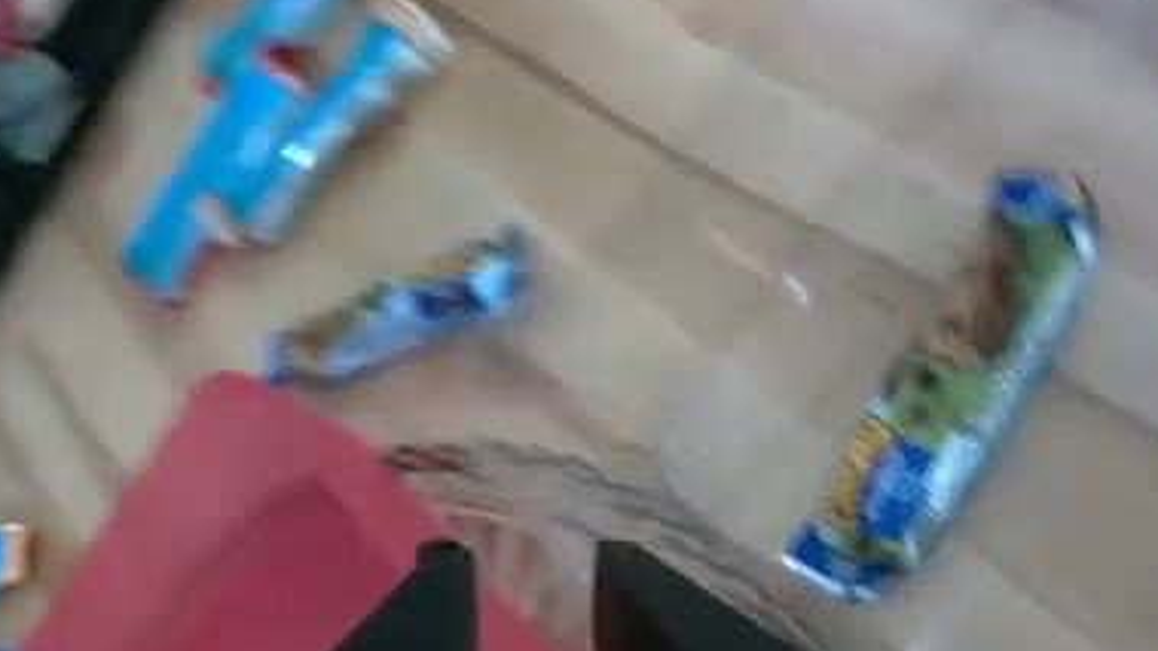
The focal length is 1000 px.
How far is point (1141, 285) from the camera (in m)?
0.277
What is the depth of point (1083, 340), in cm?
28.2
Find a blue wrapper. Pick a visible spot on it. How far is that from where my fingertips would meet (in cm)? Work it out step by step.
Where the fingertips would meet: pixel (555, 596), depth ≈ 10.9 cm
Blue wrapper: pixel (942, 414), depth ≈ 27.6 cm
Ahead = object depth - fingertip depth = 27.6 - 10.9 = 16.7 cm
Right of the fingertips ≈ 12.4 cm
Down from the fingertips ≈ -2.2 cm
Distance = √(ahead² + right² + down²) = √(16.7² + 12.4² + (-2.2)²) = 20.9 cm
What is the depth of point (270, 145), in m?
0.450
